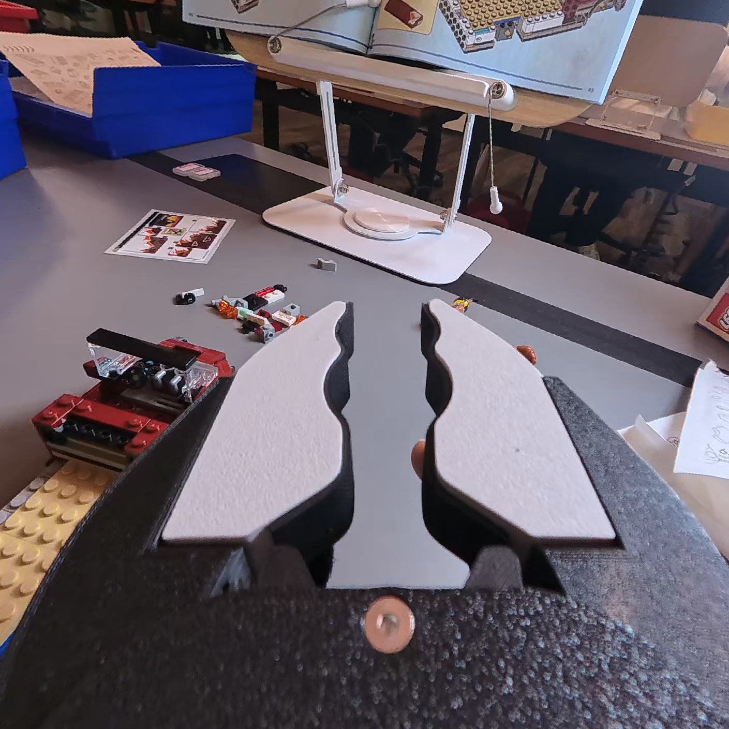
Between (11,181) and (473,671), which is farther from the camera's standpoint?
(11,181)

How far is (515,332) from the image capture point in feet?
1.092

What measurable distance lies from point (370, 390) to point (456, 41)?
26.2 cm

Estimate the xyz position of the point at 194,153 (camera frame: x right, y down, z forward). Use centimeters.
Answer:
(-23.9, -30.1, 58.3)

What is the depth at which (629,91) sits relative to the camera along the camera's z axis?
49.34 inches

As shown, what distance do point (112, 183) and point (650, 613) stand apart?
0.574 meters

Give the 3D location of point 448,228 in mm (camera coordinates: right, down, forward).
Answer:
(95, -155, 451)

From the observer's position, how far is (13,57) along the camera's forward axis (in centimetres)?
53.1

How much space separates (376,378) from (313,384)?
185 millimetres

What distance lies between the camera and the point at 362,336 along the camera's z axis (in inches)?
12.23

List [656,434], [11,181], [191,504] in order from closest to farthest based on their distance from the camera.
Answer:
[191,504], [656,434], [11,181]

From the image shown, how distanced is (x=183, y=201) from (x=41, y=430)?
34.8 cm

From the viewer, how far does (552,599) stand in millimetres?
53

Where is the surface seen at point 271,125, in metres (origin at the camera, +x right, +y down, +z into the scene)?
(-0.526, -1.370, 2.309)

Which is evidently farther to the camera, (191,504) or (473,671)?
(191,504)

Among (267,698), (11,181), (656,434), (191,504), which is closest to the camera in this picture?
(267,698)

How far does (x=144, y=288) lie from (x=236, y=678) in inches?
13.04

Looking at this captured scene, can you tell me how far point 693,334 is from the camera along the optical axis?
0.359 meters

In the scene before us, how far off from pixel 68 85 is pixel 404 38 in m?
0.510

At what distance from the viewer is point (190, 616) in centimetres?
5.4

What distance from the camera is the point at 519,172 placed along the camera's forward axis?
3.316m

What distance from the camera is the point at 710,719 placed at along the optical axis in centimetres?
4.3

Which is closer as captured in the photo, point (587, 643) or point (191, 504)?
point (587, 643)
